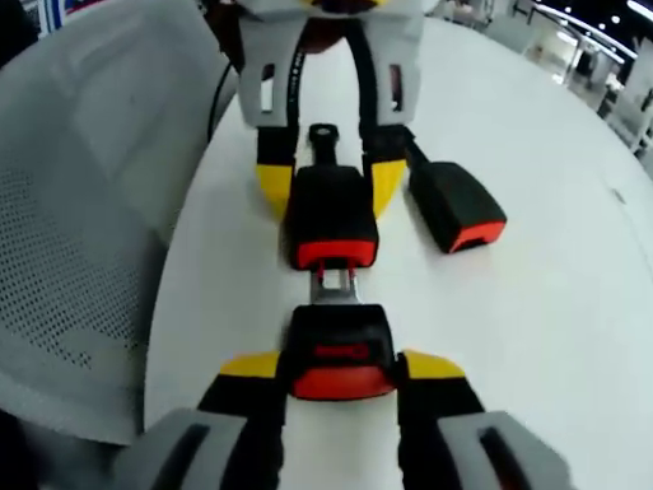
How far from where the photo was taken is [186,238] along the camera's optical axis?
172mm

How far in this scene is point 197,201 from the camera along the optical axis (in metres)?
0.192

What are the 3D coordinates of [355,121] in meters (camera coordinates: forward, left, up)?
(0.261, -0.031, 0.129)

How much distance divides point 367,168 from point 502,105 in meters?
0.387

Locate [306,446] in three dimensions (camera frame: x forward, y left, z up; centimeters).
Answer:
(10.7, 1.0, -10.0)

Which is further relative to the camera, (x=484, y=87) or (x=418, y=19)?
(x=484, y=87)

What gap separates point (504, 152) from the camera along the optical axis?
0.840ft

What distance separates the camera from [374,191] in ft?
0.541

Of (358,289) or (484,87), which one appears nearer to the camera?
(358,289)

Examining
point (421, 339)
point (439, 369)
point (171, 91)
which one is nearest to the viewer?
point (439, 369)

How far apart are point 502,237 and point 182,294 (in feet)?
0.771

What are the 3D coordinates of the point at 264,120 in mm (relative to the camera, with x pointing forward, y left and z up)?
(129, 33, 66)

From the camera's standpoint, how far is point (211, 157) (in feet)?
0.730

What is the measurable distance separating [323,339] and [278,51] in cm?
13.8

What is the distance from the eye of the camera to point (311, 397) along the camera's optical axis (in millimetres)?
111

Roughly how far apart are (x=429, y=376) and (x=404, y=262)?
3.65 inches

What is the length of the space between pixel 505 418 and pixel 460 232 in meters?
0.120

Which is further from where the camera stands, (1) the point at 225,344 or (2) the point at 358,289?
(2) the point at 358,289

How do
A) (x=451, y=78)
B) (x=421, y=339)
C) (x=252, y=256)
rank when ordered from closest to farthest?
(x=421, y=339), (x=252, y=256), (x=451, y=78)

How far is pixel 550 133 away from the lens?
12.57 inches

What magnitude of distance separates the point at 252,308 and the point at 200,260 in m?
0.051

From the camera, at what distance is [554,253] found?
6.93 inches

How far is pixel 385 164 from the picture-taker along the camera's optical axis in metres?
0.154
